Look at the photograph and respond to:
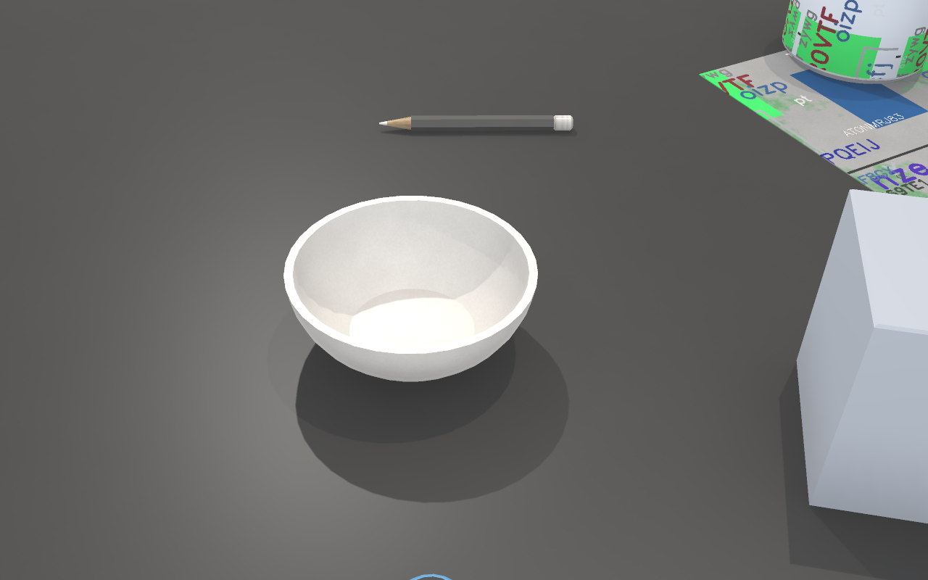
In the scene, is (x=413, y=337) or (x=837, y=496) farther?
(x=413, y=337)

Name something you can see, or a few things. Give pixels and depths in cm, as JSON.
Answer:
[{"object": "bowl", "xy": [410, 286], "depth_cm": 39.5}]

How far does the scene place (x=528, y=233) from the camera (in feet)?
1.413

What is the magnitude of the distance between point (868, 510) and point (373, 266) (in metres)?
0.190

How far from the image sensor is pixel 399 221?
0.395 metres

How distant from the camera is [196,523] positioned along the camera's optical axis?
31.4 cm

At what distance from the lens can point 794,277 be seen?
0.413 m

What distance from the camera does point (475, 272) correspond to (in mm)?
390

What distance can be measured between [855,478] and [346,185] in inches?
9.53

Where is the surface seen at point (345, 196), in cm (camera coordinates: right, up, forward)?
(-5.1, 4.0, 44.8)

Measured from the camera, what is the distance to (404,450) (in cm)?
33.8

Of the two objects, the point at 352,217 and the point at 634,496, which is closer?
the point at 634,496

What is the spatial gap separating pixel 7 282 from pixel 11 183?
0.228 feet

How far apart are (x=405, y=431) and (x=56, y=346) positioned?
0.131 metres

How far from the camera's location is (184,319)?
385 millimetres

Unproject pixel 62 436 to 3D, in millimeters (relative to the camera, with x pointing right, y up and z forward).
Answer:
(-130, -47, 340)

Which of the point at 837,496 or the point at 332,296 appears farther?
the point at 332,296

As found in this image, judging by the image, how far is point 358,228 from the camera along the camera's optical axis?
0.390 meters
